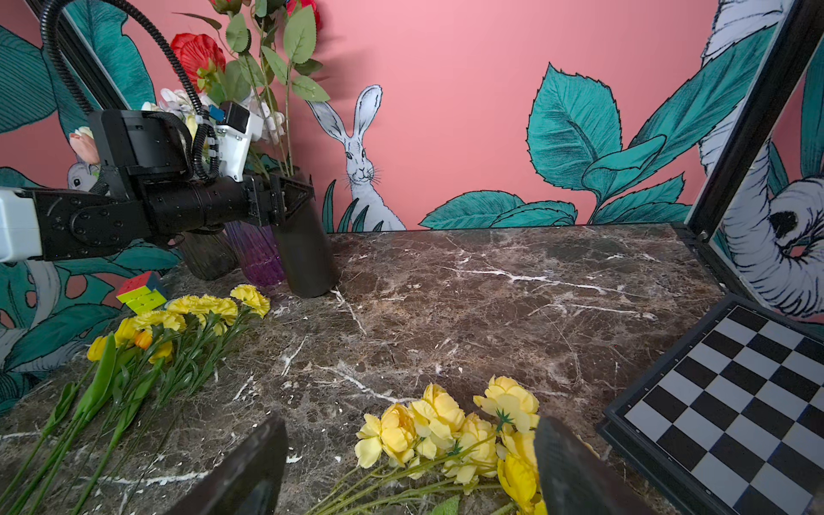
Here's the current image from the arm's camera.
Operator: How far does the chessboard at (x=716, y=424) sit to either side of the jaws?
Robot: Close to 29.0cm right.
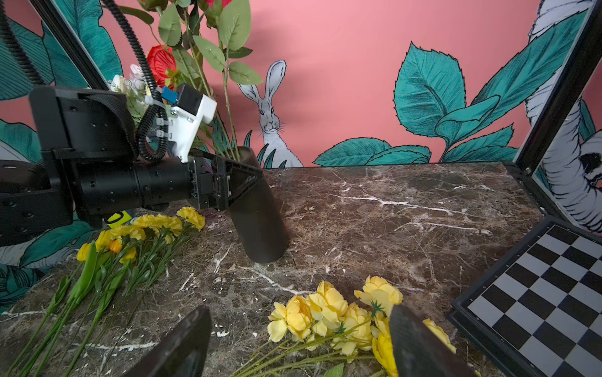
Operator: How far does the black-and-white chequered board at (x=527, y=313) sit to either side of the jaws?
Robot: Close to 29.1cm right.
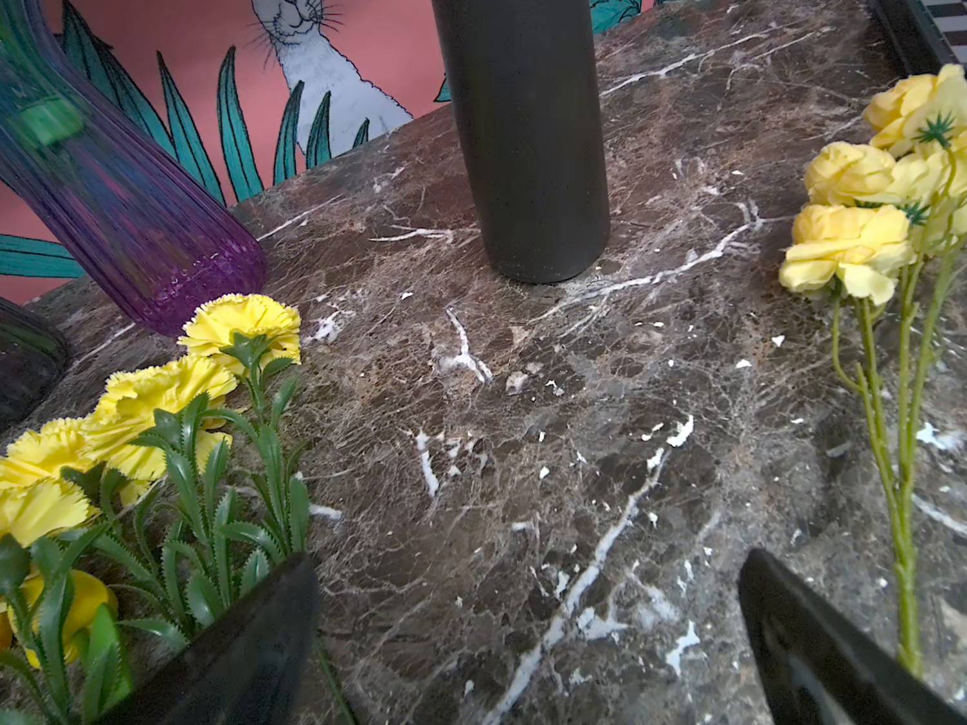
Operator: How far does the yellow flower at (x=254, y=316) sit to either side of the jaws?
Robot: Close to 17.6cm left.
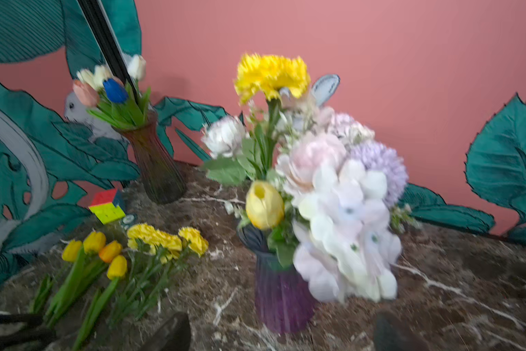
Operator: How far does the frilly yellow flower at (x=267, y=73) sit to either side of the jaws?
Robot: Close to 1.2cm left.
